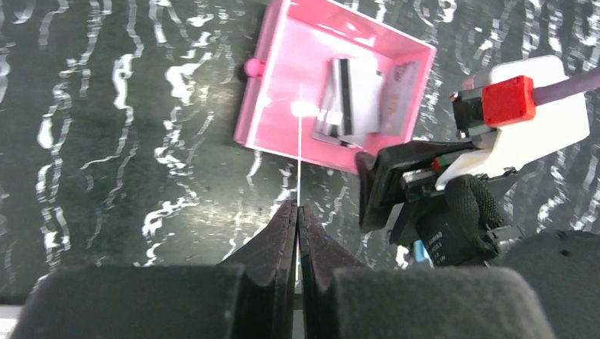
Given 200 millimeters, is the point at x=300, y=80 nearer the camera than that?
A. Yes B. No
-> B.
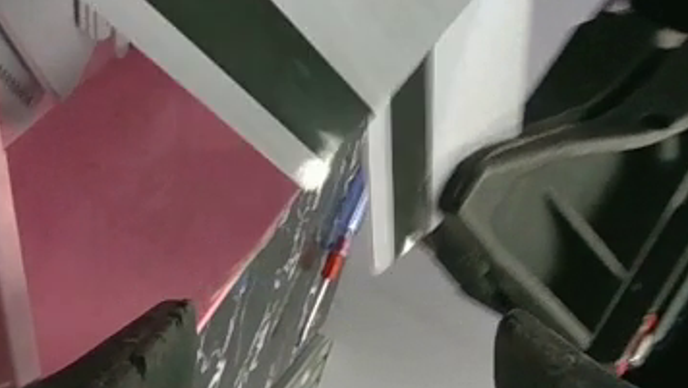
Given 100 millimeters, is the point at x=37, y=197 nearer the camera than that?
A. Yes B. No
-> B.
